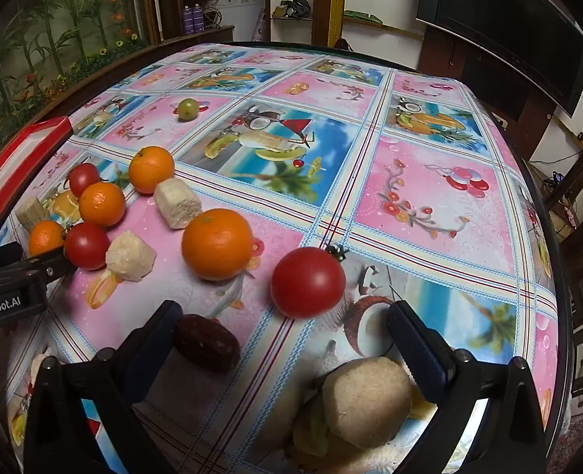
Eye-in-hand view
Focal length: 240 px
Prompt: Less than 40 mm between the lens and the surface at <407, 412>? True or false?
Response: False.

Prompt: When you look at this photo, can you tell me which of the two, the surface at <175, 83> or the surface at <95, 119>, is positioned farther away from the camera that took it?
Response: surface at <175, 83>

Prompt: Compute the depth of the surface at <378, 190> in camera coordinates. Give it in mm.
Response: 164

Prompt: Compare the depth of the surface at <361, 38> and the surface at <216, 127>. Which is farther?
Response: surface at <361, 38>

